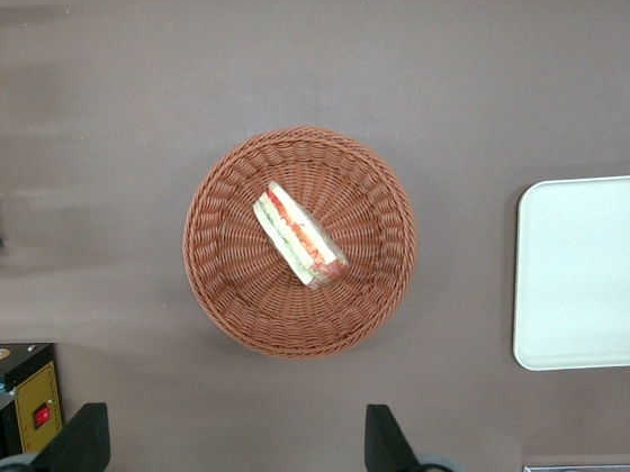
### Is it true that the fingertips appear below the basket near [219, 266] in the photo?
Yep.

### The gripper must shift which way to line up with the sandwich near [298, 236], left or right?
To bring the tool in line with the sandwich near [298, 236], nudge it right.

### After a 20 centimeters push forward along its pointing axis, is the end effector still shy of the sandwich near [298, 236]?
yep

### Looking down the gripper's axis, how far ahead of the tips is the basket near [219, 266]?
The approach-axis offset between the TCP and the basket near [219, 266] is 43.7 centimeters.

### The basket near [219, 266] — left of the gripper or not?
yep

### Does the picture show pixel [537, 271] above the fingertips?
Yep.

